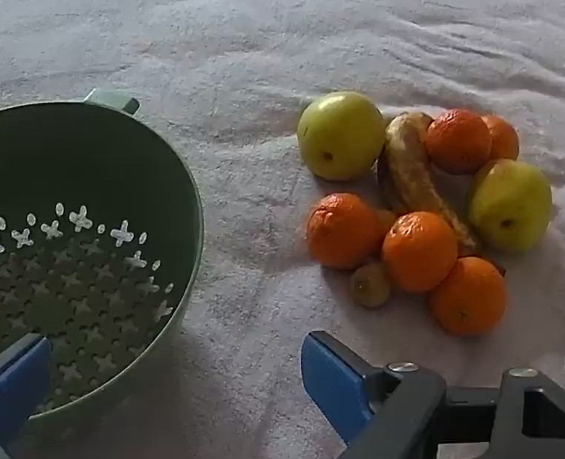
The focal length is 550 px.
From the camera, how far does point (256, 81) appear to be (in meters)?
0.452

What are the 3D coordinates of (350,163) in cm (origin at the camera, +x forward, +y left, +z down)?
(37.5, -4.7, -4.4)

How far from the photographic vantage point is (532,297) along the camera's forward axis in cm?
34.7

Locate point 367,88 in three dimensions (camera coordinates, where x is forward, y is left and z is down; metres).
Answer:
(0.460, -0.076, -0.119)

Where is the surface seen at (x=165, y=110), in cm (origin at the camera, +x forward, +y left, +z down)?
(42.5, 9.2, -9.5)

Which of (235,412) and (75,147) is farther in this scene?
(75,147)

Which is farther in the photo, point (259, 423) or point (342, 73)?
point (342, 73)

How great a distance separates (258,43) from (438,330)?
1.015 feet

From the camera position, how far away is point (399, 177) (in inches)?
14.37

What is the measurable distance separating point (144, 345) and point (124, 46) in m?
0.306

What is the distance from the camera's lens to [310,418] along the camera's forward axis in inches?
11.22

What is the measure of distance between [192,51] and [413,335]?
317mm

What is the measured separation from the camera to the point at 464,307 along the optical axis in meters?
0.308

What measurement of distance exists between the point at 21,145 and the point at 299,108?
0.715 ft

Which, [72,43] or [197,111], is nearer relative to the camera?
[197,111]

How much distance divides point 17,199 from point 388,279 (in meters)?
0.240

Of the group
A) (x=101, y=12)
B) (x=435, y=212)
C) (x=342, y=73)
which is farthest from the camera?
(x=101, y=12)

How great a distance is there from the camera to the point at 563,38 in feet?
1.893

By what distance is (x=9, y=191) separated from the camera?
1.064 feet

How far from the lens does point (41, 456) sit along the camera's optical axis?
0.251 m

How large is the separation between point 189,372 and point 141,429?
42 millimetres

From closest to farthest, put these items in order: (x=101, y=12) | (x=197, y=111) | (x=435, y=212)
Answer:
(x=435, y=212) < (x=197, y=111) < (x=101, y=12)

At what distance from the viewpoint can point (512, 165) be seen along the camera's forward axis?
34.6 cm
